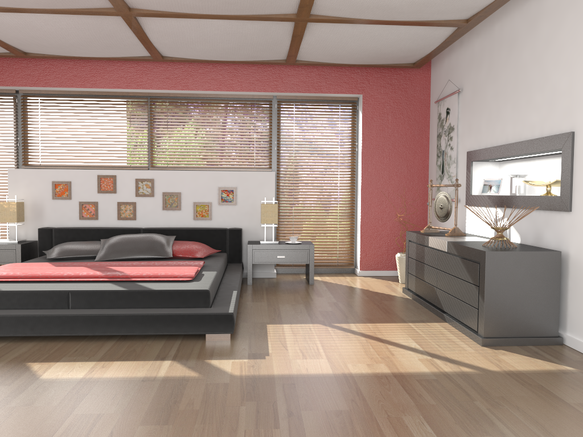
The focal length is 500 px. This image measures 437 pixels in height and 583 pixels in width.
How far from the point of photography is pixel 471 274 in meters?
3.42

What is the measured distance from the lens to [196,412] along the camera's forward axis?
7.28 ft

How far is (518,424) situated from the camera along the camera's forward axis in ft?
6.98

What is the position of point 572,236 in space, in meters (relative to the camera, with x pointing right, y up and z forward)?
(1.79, -0.11, 3.22)

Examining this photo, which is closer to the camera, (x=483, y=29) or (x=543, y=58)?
(x=543, y=58)

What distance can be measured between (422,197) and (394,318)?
2.36 meters

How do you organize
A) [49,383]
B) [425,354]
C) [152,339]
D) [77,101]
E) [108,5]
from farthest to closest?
[77,101] → [108,5] → [152,339] → [425,354] → [49,383]

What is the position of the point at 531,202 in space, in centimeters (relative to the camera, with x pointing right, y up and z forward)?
(174, 11, 367)

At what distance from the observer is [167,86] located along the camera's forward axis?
5.64 meters

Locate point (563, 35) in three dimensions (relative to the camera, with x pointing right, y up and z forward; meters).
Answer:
(1.79, 1.21, 3.33)

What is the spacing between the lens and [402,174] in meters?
5.88

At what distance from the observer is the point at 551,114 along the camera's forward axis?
3458 millimetres

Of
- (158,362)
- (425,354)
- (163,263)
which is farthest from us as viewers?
(163,263)

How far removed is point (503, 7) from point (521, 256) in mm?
2202

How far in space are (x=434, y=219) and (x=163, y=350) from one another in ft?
12.0

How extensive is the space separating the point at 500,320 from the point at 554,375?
0.57 meters

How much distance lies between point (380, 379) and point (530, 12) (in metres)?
2.91

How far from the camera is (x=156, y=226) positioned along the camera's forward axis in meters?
5.61

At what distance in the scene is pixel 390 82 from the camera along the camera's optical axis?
5.82 metres

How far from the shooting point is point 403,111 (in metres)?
5.84

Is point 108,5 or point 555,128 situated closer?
point 555,128

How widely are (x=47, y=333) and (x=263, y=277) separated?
2.81m

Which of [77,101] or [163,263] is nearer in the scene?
[163,263]
